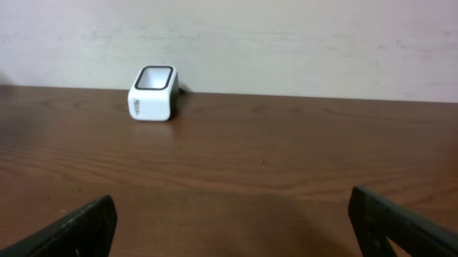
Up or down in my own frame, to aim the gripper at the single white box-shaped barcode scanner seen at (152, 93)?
You'd move down.

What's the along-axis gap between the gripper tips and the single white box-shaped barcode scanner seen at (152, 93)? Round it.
Approx. 37 cm.

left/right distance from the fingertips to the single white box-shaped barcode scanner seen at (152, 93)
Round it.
Roughly 15 cm to the left.

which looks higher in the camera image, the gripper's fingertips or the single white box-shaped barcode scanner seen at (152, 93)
In the camera image, the single white box-shaped barcode scanner seen at (152, 93) appears higher than the gripper's fingertips.

